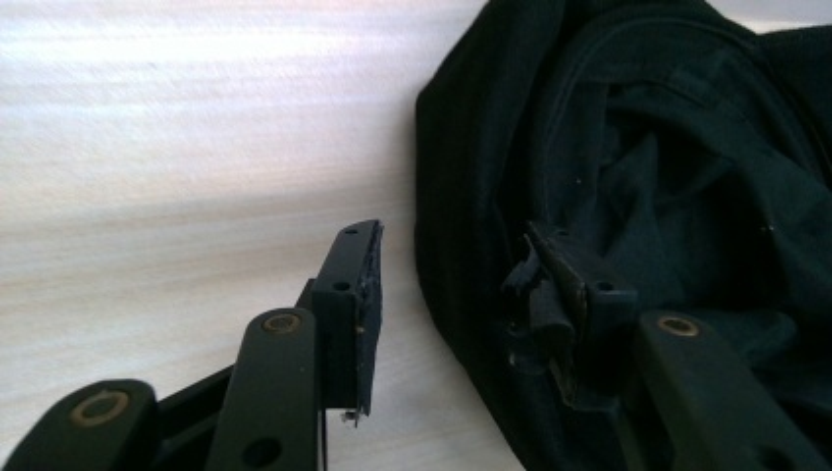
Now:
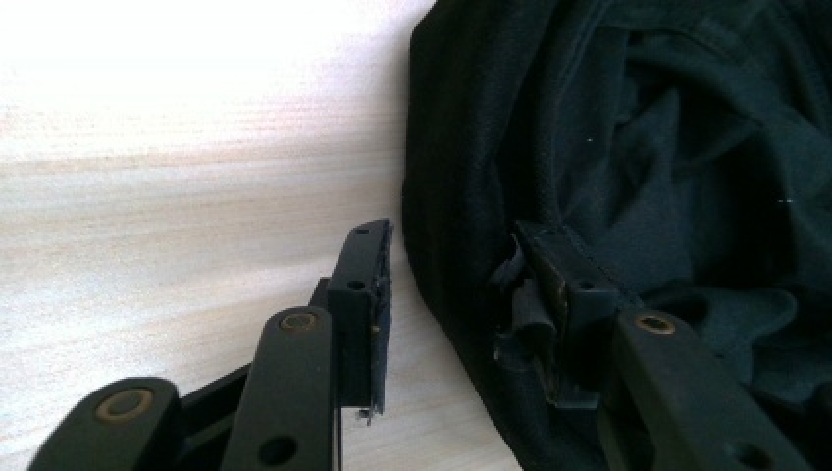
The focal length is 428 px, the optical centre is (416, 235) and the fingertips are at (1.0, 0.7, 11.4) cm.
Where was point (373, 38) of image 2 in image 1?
[382, 105]
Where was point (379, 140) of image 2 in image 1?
[391, 191]
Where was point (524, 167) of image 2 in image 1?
[520, 208]
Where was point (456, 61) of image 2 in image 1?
[453, 122]
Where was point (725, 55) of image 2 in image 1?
[698, 101]
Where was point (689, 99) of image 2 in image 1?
[665, 142]
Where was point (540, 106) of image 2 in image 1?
[532, 153]
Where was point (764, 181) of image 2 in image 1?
[746, 211]
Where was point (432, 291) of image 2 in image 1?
[448, 320]
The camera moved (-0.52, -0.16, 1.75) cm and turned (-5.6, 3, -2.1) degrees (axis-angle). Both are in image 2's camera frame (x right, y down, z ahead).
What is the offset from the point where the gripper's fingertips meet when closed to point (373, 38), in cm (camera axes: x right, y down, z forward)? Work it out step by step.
Same point in image 1: (382, 105)
Lens distortion: small
Corrected for the turn = (382, 105) rotated by (5.6, -3, 2.1) degrees = (363, 55)
Disparity in y = 55 − 38 = 17 px
Pixels from centre = 55 − 235 = -180 px
Depth = (focal length × move down − pixels from centre × move ahead) / disparity = (428 × (-0.16) − (-180) × 1.75) / 17 = (-68.48 − (-315)) / 17 = 246.52 / 17 = 14.5 cm
Right of the camera = (x − centre x) × depth / focal length = (373 − 416) × 14.5 / 428 = -1.5 cm
Down from the camera = (y − centre y) × depth / focal length = (38 − 235) × 14.5 / 428 = -6.7 cm
Offset = (right, down, depth) − fingertips = (-1.5, -6.7, 14.5) − (1.0, 0.7, 11.4) = (-2.5, -7.4, 3.1) cm
Between the fingers? no
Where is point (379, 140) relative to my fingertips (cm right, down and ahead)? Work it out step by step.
Same point in image 1: (391, 191)
Lens distortion: small
Corrected for the turn = (391, 191) rotated by (5.6, -3, 2.1) degrees = (370, 147)
Disparity in x = 370 − 379 = -9 px, too small to triangulate
Depth by eye ≈ 14.3 cm
Right of the camera = (x − centre x) × depth / focal length = (379 − 416) × 14.3 / 428 = -1.2 cm
Down from the camera = (y − centre y) × depth / focal length = (140 − 235) × 14.3 / 428 = -3.2 cm
Offset = (right, down, depth) − fingertips = (-1.2, -3.2, 14.3) − (1.0, 0.7, 11.4) = (-2.2, -3.9, 2.9) cm
Between the fingers? no
